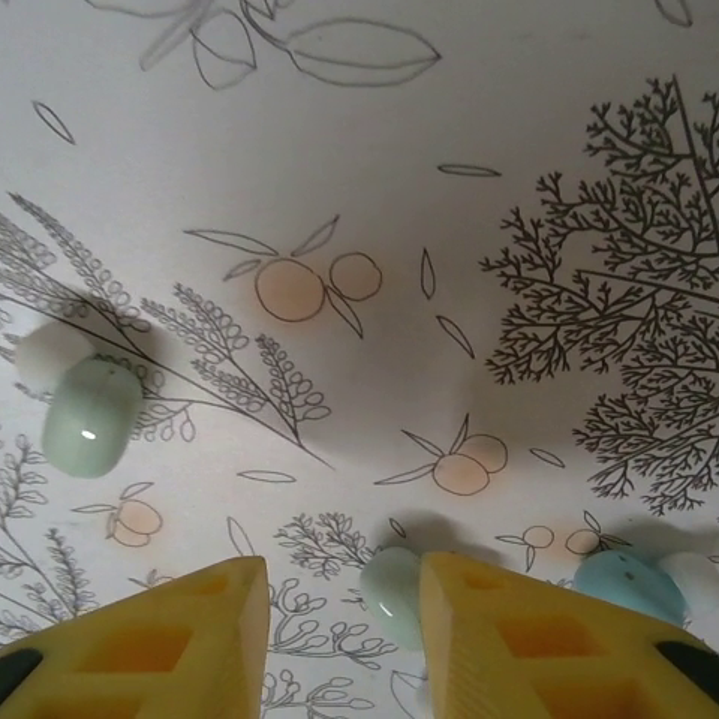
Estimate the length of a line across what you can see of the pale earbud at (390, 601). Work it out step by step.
Actual size: about 1.9 cm
Edge pixels: (389, 546), (391, 638)
Size in the image = sqrt((391 - 389)^2 + (638 - 546)^2) = 92 px
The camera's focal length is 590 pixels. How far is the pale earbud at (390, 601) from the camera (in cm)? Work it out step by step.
Distance from the camera = focal length * actual size / size in the image = 590 * 1.9 / 92 = 12.2 cm
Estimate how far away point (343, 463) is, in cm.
11.1
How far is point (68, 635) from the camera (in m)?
0.066
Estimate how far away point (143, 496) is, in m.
0.118
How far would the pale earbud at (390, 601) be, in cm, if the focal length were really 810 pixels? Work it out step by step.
Distance from the camera = focal length * actual size / size in the image = 810 * 1.9 / 92 = 16.7 cm
